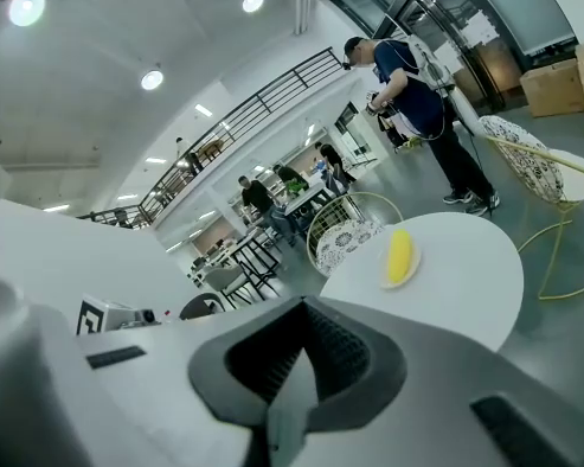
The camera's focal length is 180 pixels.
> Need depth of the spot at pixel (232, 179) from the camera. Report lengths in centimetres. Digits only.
480.3
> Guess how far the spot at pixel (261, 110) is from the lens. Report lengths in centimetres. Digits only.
413.5
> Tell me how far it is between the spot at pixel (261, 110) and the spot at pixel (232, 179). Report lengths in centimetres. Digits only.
204.2
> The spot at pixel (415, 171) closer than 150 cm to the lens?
Nope
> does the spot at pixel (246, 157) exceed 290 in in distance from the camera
Nope
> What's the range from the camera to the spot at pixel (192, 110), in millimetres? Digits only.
3981
